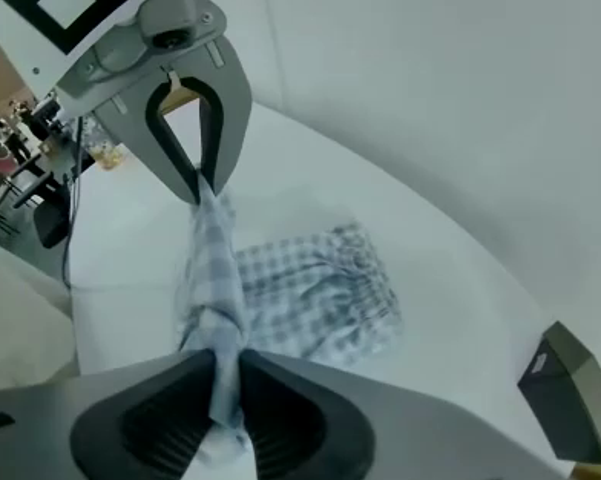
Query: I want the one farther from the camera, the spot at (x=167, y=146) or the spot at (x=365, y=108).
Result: It would be the spot at (x=365, y=108).
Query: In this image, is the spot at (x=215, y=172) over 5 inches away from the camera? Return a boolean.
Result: true
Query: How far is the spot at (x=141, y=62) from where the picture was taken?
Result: 3.3 inches.
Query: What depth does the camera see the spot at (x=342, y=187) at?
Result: Its depth is about 15.4 inches.
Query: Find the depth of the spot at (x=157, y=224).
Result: I'd estimate 14.1 inches.
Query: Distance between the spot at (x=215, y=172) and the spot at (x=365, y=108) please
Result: Looks like 16.3 inches.
